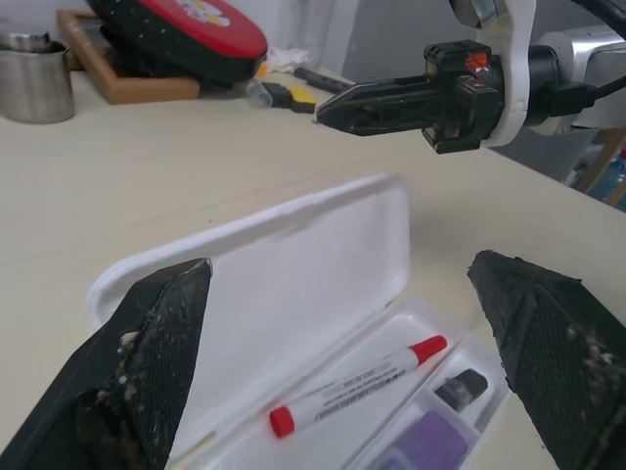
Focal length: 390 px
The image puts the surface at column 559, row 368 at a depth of 7 centimetres.
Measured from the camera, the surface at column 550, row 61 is 23 centimetres away.
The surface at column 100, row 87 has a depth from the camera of 51 centimetres.
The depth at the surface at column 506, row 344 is 9 centimetres.
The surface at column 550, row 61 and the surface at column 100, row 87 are 51 centimetres apart.
